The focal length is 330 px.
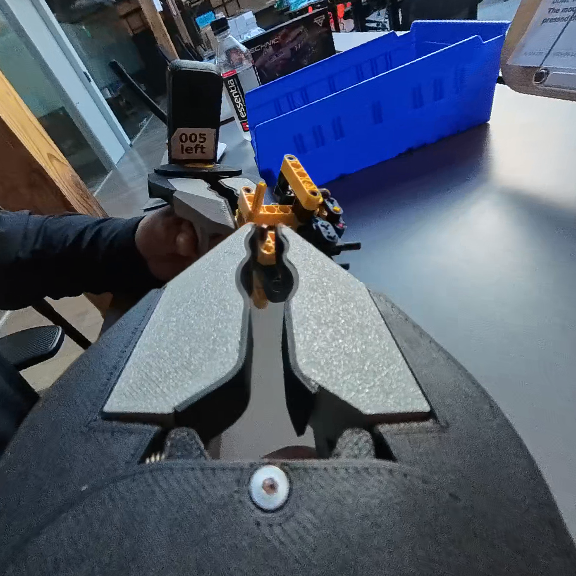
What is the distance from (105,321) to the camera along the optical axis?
34.8 cm

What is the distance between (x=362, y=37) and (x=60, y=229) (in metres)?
1.203

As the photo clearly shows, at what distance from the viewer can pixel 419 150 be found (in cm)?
40.8

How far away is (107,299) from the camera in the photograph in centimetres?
112.9

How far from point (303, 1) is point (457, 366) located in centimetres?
625.4

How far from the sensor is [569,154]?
316mm

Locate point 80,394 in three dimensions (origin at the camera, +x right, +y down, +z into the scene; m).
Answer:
(-0.042, 0.021, 0.067)

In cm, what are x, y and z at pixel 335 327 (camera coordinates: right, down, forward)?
(1.1, 0.9, 8.6)

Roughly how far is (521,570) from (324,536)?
0.025 metres

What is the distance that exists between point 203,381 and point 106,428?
19mm

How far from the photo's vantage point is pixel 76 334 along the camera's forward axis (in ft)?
3.166

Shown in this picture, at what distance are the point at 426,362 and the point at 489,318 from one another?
0.176 m

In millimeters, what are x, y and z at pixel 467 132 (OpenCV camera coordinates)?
(216, -193, 405)

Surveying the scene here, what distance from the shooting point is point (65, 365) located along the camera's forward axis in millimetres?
1566

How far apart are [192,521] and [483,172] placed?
1.260ft

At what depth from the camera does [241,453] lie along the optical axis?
21.1 centimetres

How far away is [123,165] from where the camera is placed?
13.957ft

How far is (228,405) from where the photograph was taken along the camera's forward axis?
0.073m
